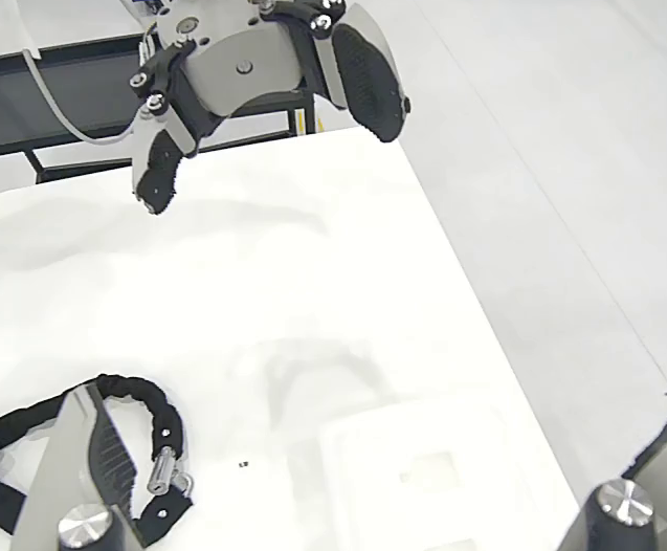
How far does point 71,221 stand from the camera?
2.254 feet

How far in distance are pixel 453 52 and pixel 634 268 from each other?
1.080 metres

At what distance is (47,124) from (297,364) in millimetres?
898

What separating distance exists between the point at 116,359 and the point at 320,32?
1.447 feet

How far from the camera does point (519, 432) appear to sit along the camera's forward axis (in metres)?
0.458

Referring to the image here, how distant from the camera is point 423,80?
1.854 m

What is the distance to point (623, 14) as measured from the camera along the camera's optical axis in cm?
214.9

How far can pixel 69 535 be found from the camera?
0.261 feet

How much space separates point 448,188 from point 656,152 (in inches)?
28.94

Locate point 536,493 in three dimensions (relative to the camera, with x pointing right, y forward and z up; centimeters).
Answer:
(18.3, 42.3, -19.9)

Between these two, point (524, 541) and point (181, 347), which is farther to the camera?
point (181, 347)

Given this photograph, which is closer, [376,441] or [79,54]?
[376,441]

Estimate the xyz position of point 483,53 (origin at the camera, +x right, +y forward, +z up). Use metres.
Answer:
(0.544, 1.949, 0.819)

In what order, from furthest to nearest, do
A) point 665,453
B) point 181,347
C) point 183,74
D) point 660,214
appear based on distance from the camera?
point 660,214, point 181,347, point 183,74, point 665,453

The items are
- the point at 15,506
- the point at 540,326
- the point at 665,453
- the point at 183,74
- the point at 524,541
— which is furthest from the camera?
the point at 540,326

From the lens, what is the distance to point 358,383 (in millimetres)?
534

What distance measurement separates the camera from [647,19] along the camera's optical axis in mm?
2128

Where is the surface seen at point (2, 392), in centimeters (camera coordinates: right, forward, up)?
(-35.9, 54.0, -12.5)

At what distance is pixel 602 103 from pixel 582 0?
72.3 cm

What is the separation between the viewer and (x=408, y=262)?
2.065 feet

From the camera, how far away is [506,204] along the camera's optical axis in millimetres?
1489

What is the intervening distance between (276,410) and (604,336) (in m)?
1.013

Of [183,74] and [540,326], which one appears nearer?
[183,74]
